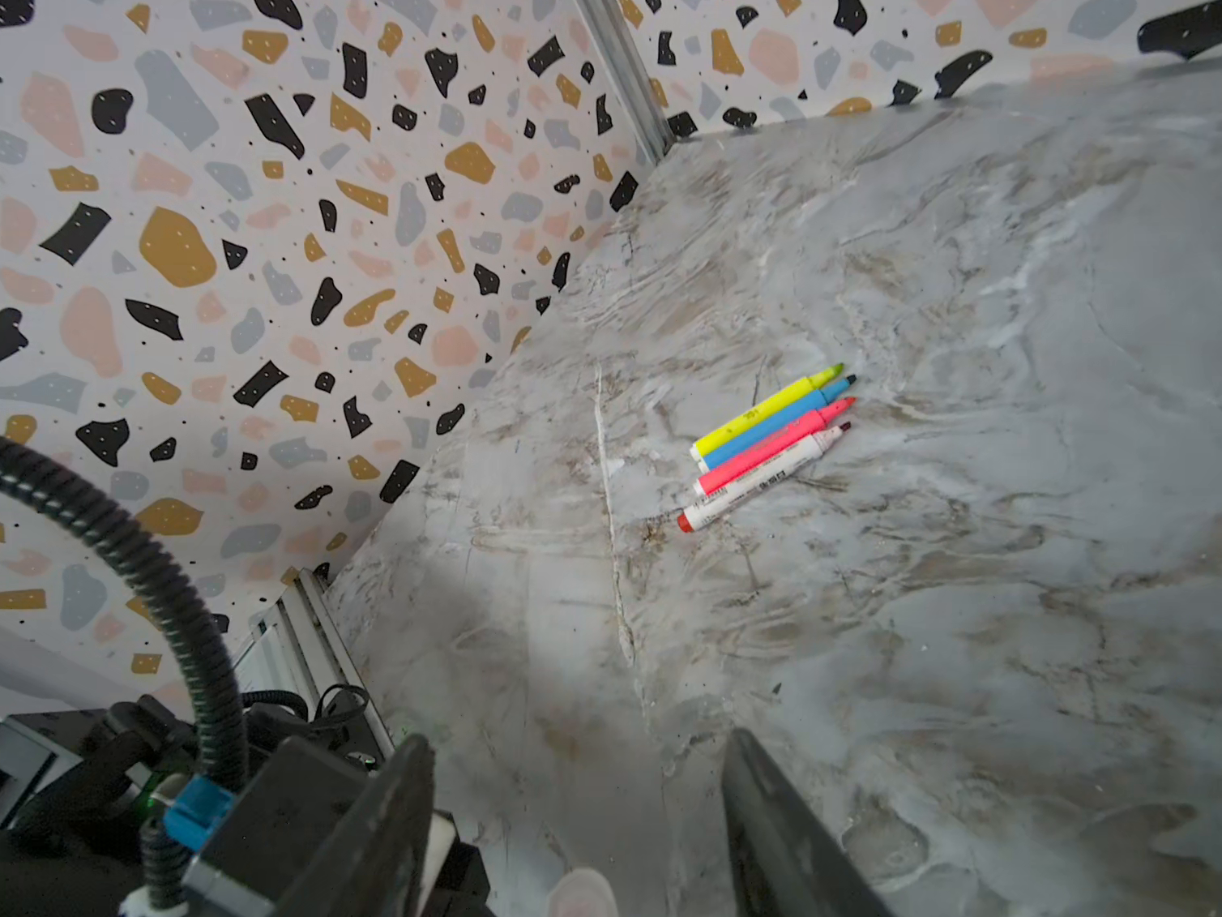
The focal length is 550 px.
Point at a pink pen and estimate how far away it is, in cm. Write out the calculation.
Pixel: (818, 417)
Opposite edges: (695, 488), (854, 399)
Apparent size = √((854 - 695)² + (488 - 399)²) = 182 px
Real size ≈ 12.2 cm
Distance from the camera = focal length × real size / apparent size = 550 × 12.2 / 182 = 36.9 cm
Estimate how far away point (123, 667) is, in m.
0.57
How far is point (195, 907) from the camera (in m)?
0.11
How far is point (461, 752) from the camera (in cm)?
39.9
